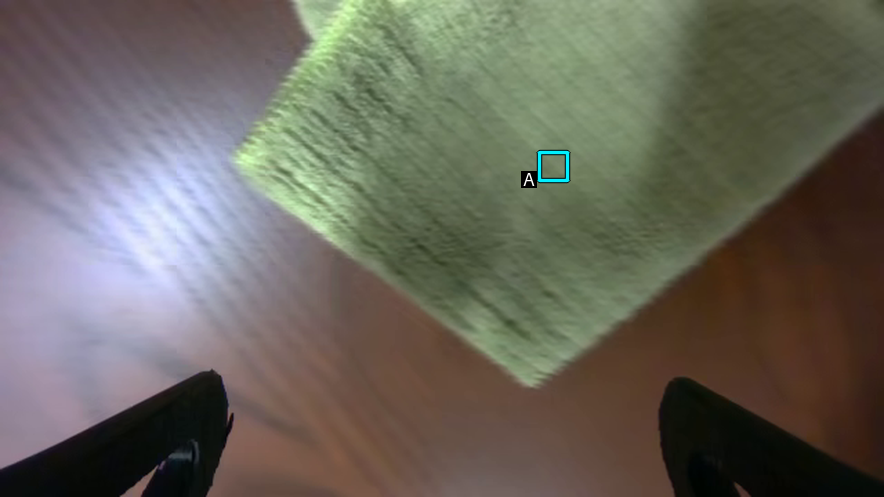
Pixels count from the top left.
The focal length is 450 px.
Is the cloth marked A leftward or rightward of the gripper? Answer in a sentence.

For the cloth marked A, it's right.

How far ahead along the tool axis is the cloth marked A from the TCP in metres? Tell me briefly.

Approx. 0.063 metres.

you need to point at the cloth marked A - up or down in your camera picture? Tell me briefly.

Needs to go up.

